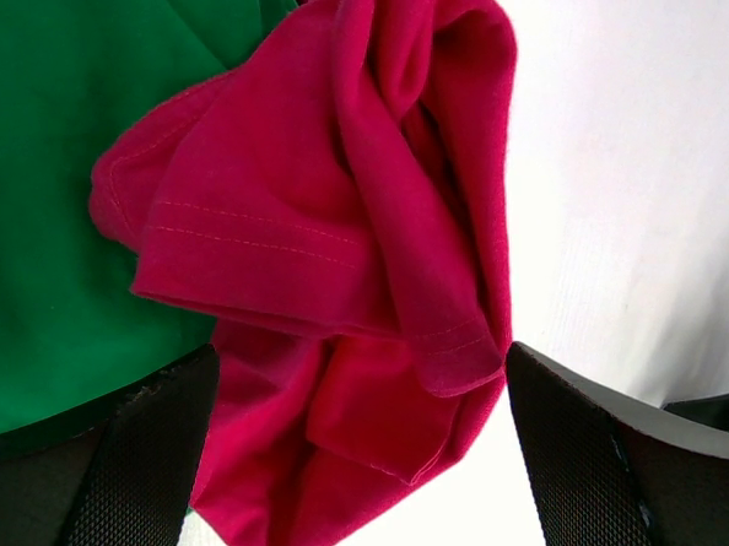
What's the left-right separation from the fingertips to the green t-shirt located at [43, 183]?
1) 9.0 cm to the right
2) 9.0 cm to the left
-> 2) 9.0 cm to the left
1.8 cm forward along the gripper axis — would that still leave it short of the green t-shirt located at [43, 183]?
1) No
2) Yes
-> 2) Yes
